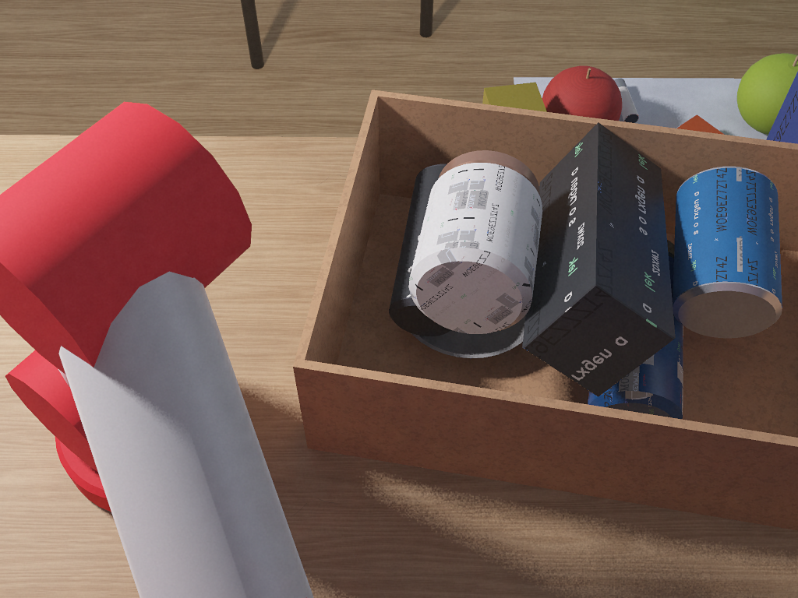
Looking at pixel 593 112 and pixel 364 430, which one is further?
pixel 593 112

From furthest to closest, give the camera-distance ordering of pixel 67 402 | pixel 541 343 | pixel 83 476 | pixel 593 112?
1. pixel 593 112
2. pixel 83 476
3. pixel 541 343
4. pixel 67 402

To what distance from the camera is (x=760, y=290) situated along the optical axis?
0.631 m

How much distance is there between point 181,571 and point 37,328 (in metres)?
0.129

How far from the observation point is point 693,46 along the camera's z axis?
6.674ft

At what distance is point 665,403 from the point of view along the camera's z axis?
0.640 m

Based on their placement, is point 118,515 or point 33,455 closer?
point 118,515

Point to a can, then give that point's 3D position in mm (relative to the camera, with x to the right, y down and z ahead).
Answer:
[727, 253], at (229, -32, 644)

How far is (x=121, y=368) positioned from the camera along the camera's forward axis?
39.9 centimetres

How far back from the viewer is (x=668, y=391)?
644 millimetres

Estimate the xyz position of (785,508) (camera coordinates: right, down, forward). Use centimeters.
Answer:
(26.4, 14.3, 62.9)

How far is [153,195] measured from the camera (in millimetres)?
409

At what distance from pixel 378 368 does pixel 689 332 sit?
0.253m

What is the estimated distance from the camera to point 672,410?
645 millimetres

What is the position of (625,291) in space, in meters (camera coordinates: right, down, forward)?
(0.141, -0.005, 0.573)

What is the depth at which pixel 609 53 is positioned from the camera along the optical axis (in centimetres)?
202.0

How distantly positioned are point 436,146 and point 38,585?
0.446 meters

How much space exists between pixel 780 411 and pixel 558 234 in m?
0.226

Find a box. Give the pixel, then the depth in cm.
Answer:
(601, 265), 57.6 cm
